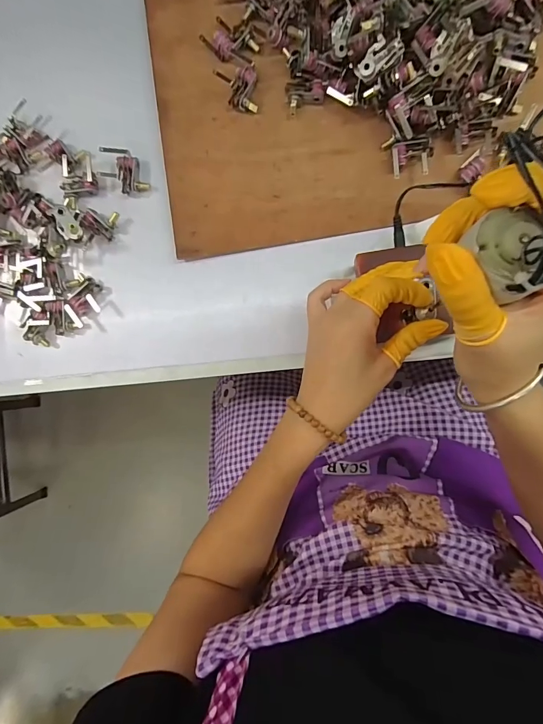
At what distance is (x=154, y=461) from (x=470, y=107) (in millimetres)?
1463

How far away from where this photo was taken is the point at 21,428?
1222 mm

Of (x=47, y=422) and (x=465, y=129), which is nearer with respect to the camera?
(x=465, y=129)

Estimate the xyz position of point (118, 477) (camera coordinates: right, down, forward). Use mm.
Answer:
(-576, 435, 1432)

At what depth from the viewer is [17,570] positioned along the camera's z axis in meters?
1.303

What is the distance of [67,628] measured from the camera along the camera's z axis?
128.0 cm

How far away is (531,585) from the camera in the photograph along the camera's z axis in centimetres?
32.2

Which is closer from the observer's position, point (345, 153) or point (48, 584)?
point (345, 153)

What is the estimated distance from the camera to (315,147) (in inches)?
13.75

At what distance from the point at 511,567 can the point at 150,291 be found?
40.8cm

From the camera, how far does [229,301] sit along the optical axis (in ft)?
1.183

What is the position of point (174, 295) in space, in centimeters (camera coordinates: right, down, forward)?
(-9.4, -6.5, 37.1)

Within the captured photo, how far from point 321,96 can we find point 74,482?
140.4 cm

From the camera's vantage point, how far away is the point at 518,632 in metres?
0.185

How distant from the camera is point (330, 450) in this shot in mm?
454

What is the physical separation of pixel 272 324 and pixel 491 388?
198mm

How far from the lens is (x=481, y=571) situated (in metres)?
0.317

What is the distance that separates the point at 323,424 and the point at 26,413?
124.7 centimetres

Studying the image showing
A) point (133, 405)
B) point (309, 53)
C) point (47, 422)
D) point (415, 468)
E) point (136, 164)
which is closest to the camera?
point (309, 53)

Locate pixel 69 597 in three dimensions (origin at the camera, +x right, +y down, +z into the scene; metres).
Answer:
(-0.718, 0.838, 1.350)

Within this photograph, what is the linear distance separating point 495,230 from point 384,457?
316mm

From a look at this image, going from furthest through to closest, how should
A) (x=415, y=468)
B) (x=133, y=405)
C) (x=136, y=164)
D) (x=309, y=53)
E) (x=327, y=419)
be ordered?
1. (x=133, y=405)
2. (x=415, y=468)
3. (x=136, y=164)
4. (x=309, y=53)
5. (x=327, y=419)

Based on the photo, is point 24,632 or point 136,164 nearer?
point 136,164
